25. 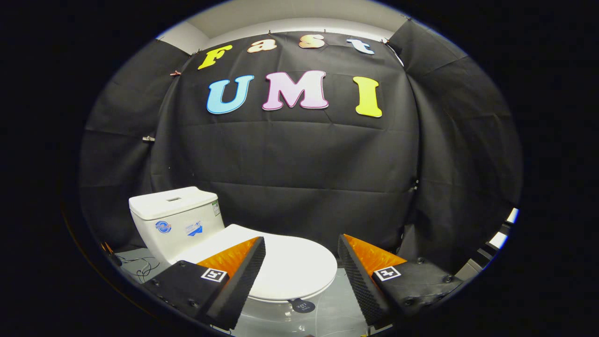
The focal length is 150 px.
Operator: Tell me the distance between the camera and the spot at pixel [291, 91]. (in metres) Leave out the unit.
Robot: 0.71
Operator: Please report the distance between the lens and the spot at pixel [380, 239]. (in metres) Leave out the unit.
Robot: 0.76
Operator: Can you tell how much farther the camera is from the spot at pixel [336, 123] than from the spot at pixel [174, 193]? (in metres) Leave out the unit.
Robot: 0.28
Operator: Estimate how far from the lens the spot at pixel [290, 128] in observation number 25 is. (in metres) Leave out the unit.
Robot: 0.73
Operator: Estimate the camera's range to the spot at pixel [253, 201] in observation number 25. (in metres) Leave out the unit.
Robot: 0.75
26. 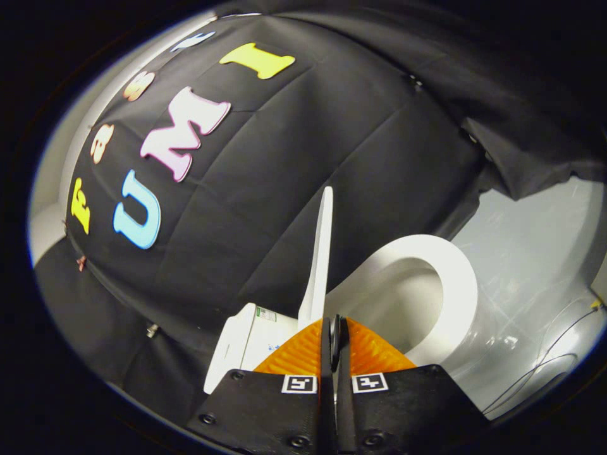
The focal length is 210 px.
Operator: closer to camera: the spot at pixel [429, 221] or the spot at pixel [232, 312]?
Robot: spot at pixel [429, 221]
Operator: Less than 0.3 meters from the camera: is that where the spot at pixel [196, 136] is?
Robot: No
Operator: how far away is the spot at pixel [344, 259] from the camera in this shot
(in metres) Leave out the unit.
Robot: 0.74
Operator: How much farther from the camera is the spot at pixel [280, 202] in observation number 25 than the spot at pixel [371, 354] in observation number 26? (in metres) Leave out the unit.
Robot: 0.67
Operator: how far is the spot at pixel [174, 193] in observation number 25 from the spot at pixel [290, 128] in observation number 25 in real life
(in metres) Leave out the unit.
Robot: 0.63
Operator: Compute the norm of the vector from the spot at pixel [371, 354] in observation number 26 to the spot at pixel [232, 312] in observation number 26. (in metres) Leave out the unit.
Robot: 0.88
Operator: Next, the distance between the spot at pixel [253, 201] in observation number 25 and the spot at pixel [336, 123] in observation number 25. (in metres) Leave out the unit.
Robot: 0.62
